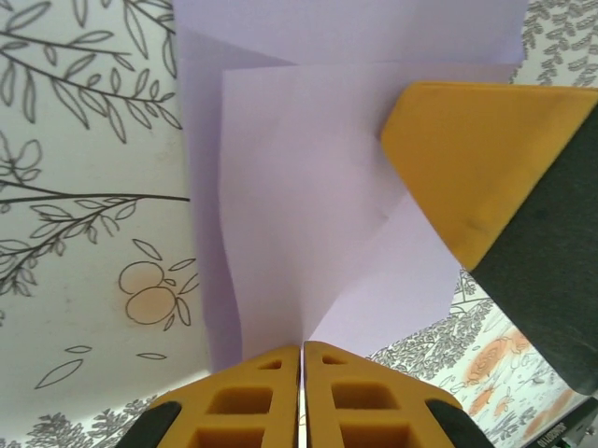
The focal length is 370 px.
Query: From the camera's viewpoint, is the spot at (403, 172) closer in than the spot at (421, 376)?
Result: yes
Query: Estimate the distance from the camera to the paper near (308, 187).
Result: roughly 8.7 cm
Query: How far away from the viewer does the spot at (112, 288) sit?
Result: roughly 7.4 cm
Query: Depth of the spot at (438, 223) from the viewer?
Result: roughly 7.4 cm
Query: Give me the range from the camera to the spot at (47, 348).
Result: roughly 7.2 cm
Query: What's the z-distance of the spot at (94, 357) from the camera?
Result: roughly 7.8 cm
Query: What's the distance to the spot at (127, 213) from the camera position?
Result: roughly 6.9 cm
